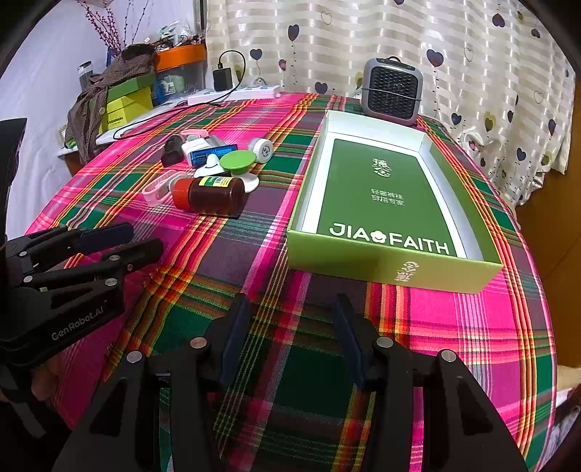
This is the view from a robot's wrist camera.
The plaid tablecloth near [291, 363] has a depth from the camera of 0.104 m.
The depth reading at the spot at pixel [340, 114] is 0.263 m.
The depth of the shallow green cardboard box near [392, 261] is 0.116 m.
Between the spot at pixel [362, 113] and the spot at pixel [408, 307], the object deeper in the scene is the spot at pixel [362, 113].
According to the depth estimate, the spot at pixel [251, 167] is 0.229 m from the camera.
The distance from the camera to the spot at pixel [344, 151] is 0.250 m.
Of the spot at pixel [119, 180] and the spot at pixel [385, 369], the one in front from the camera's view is the spot at pixel [385, 369].
